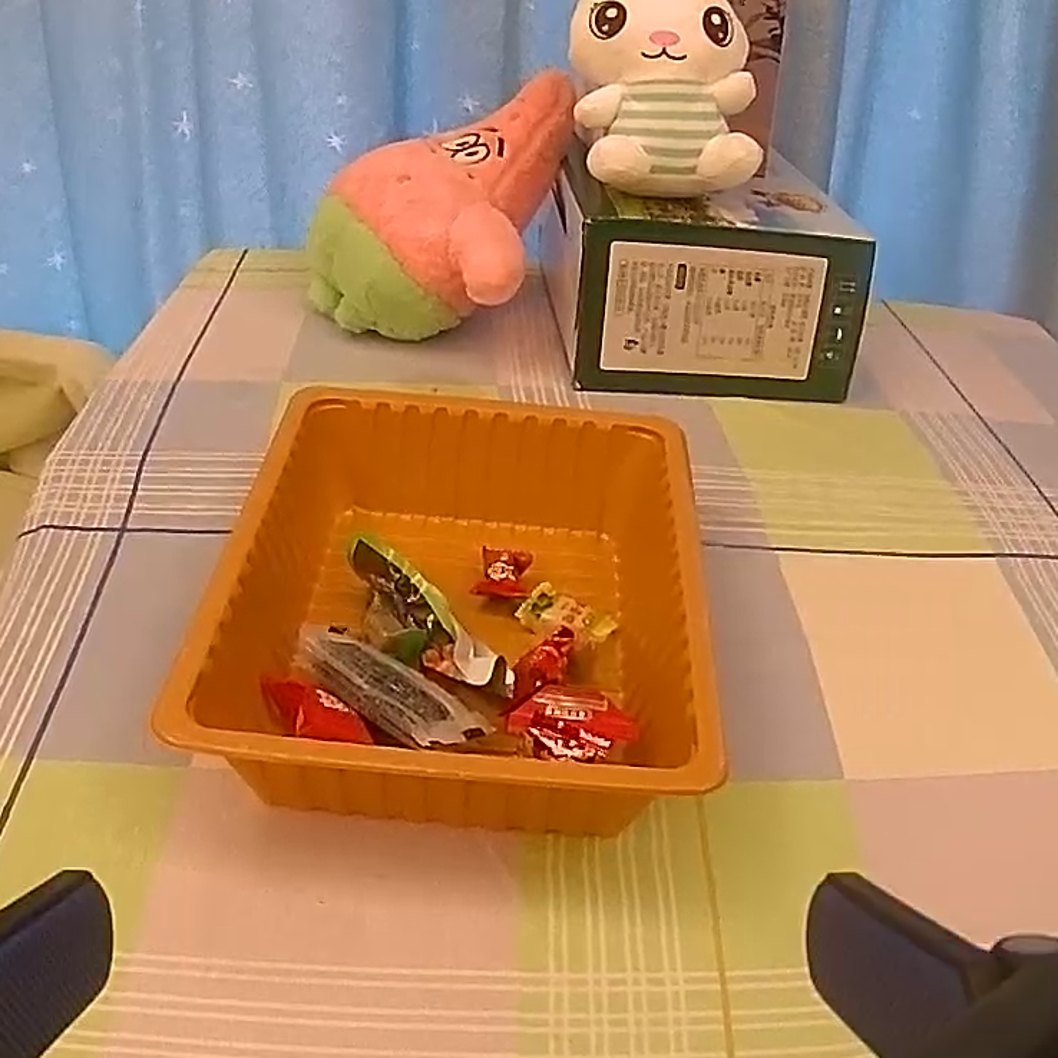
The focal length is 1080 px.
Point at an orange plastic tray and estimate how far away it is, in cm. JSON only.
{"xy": [462, 433], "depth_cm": 58.6}
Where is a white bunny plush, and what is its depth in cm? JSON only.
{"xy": [663, 75], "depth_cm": 63.9}
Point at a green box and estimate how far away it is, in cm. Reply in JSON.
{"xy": [720, 304], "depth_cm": 69.5}
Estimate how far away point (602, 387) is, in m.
0.733
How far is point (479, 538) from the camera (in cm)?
59.8
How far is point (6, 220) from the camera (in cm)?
124.9
